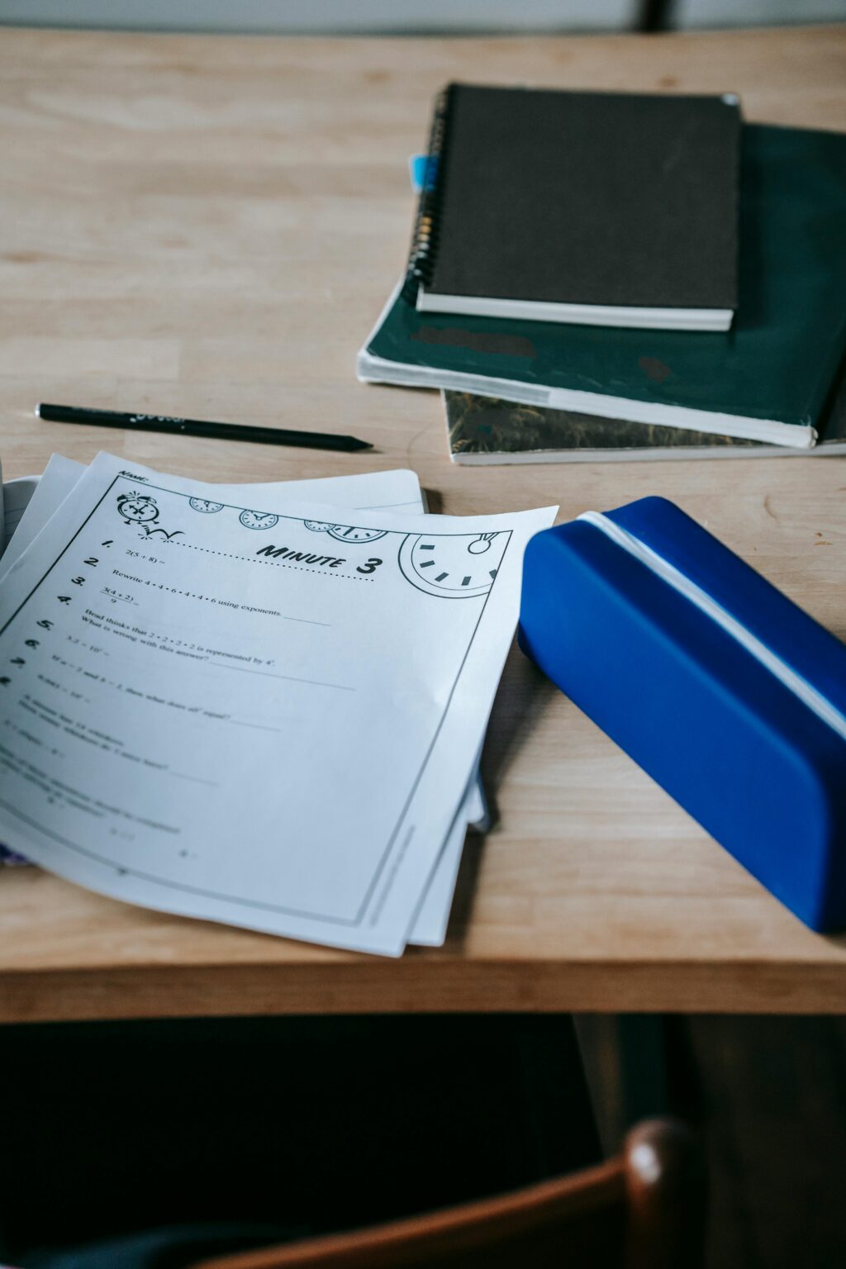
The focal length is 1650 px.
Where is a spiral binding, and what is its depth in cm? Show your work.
Pixel: (429, 205)
Edge pixels: (411, 301), (447, 87)
Size in pixels = sqrt((447 - 411)^2 + (301 - 87)^2) = 217 px
Physical size ≈ 12.1 cm
Depth = focal length * physical size / size in pixels = 1650 * 12.1 / 217 = 92.0 cm
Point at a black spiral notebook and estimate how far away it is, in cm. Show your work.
Pixel: (581, 208)
Edge pixels: (421, 203), (736, 211)
Size in pixels = sqrt((736 - 421)^2 + (211 - 203)^2) = 315 px
Physical size ≈ 17.9 cm
Depth = focal length * physical size / size in pixels = 1650 * 17.9 / 315 = 93.8 cm
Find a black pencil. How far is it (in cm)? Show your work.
Pixel: (198, 428)
Edge pixels: (35, 410), (371, 445)
Size in pixels = sqrt((371 - 35)^2 + (445 - 410)^2) = 338 px
Physical size ≈ 17.4 cm
Depth = focal length * physical size / size in pixels = 1650 * 17.4 / 338 = 84.9 cm
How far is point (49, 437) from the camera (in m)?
0.85
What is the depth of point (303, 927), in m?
0.66
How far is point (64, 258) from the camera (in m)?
0.96
